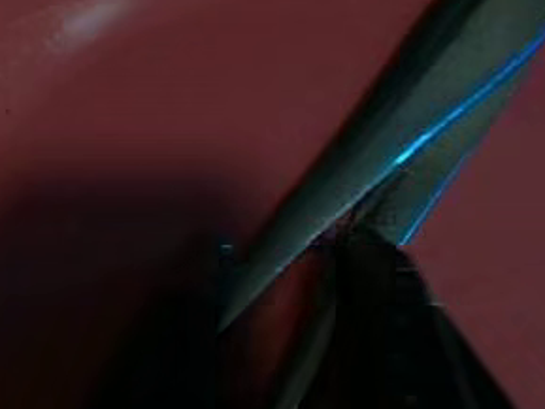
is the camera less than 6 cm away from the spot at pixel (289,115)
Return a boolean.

False

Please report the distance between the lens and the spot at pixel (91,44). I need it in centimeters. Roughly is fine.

About 11 cm.

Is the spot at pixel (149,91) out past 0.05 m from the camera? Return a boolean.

True

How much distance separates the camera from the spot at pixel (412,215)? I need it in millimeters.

About 105 mm.

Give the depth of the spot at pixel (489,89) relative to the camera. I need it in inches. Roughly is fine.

About 4 in.

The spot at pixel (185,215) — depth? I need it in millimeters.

About 111 mm.

